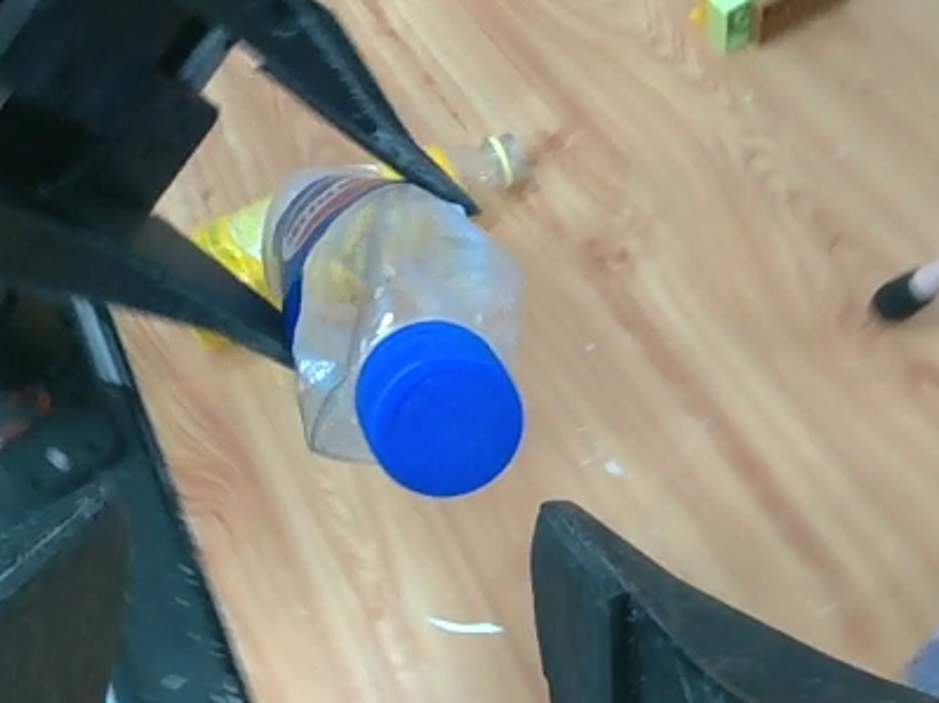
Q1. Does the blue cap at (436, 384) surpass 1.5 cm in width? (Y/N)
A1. Y.

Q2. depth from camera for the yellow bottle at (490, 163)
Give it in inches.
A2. 24.0 in.

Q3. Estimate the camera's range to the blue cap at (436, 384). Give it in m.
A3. 0.183 m.

